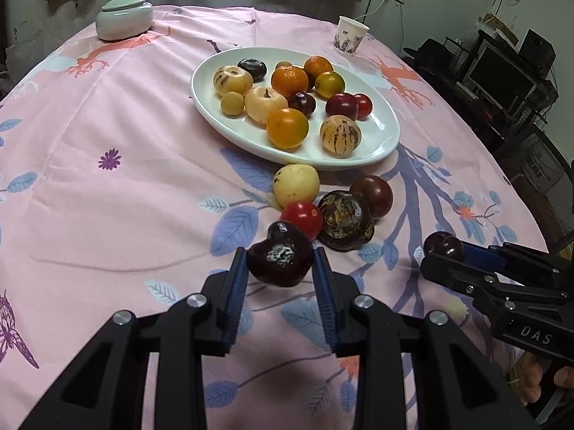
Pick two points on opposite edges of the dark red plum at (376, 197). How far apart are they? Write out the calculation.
True span ≈ 3.9 cm
Edges: (360, 176), (389, 212)
Span in the image = √((389 − 360)² + (212 − 176)²) = 46 px
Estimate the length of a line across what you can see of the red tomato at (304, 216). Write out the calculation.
True span ≈ 3.0 cm
Edges: (287, 205), (322, 228)
Span in the image = √((322 − 287)² + (228 − 205)²) = 42 px
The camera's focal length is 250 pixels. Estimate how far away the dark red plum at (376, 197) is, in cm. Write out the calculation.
Depth = focal length × true span / span in the image = 250 × 3.9 / 46 = 21.2 cm
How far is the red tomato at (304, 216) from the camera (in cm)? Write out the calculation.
Depth = focal length × true span / span in the image = 250 × 3.0 / 42 = 17.9 cm
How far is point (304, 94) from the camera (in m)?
0.28
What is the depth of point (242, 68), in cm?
30.3
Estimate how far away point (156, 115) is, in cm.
24.8
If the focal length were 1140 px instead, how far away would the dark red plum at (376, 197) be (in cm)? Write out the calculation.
Depth = focal length × true span / span in the image = 1140 × 3.9 / 46 = 96.7 cm
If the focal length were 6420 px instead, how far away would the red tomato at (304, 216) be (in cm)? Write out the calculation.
Depth = focal length × true span / span in the image = 6420 × 3.0 / 42 = 458.6 cm
